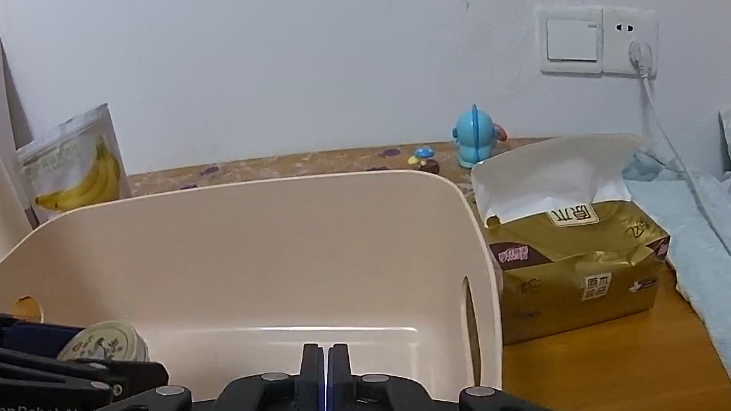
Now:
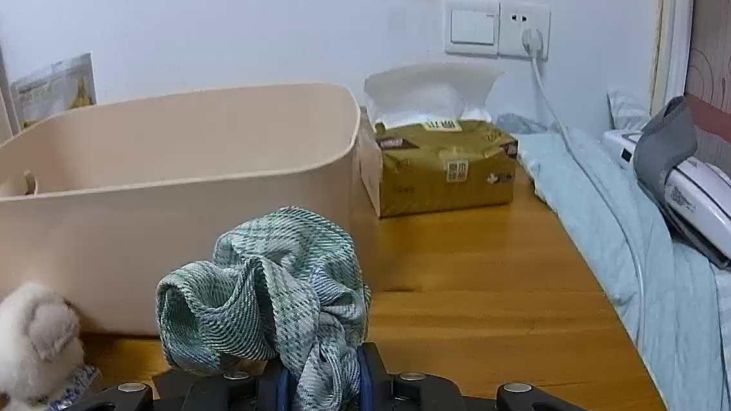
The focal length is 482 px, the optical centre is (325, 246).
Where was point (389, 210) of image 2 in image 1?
[508, 338]
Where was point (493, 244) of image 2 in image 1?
[636, 387]
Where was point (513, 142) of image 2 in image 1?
[664, 239]
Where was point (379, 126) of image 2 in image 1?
[493, 221]
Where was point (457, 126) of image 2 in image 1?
[592, 215]
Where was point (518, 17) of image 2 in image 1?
[623, 27]
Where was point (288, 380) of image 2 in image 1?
on the gripper
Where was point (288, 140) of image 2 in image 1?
[369, 249]
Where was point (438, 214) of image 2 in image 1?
[565, 333]
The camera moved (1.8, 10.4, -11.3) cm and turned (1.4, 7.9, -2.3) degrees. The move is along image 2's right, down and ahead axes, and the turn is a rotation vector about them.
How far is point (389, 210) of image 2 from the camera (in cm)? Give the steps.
Match in image 1: (508, 338)
Lens distortion: too large to triangulate
Estimated depth ≈ 42.8 cm
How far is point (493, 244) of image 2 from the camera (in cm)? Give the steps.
Match in image 1: (636, 387)
Lens distortion: too large to triangulate
Estimated depth ≈ 38.6 cm
